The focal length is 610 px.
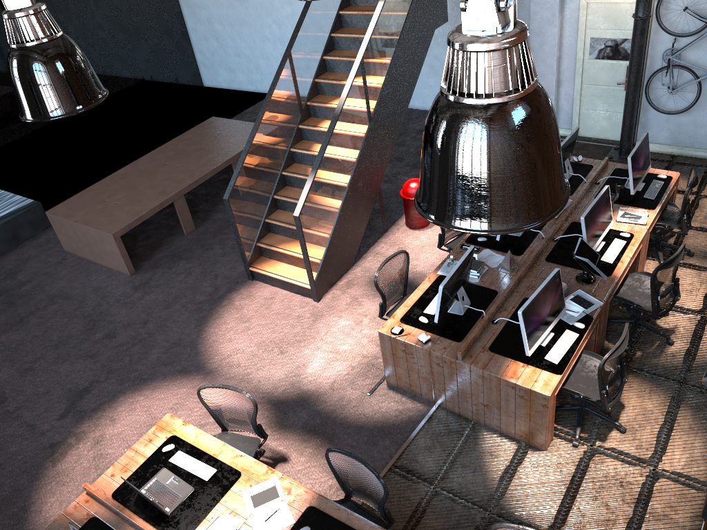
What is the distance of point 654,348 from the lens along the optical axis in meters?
6.29

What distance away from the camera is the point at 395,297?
22.1 ft

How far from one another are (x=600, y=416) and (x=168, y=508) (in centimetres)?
382

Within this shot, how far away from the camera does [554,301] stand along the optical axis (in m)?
5.52

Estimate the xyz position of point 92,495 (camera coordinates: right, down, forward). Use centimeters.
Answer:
(-209, 184, 489)

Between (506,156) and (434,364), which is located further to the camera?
(434,364)

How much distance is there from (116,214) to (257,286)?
248 centimetres

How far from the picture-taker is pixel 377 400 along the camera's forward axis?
6.26 m

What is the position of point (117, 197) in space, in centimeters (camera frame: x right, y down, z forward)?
(-360, -103, 931)

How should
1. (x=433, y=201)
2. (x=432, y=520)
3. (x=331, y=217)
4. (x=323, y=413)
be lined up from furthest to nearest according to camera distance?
(x=331, y=217), (x=323, y=413), (x=432, y=520), (x=433, y=201)

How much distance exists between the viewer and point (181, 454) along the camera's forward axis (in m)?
5.11

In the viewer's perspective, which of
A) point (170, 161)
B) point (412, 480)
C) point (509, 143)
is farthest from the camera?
point (170, 161)

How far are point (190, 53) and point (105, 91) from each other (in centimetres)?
1281

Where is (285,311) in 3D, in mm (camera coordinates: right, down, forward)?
(-849, 582, 7642)

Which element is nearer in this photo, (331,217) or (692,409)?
(692,409)

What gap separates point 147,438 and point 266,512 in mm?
1414

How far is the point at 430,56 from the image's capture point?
11436 millimetres

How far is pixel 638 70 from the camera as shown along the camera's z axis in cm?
870

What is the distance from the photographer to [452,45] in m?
1.53

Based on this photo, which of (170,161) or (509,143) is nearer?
(509,143)

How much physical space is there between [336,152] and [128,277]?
3714 mm

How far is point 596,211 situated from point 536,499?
9.71 ft

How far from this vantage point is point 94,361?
7.40 m
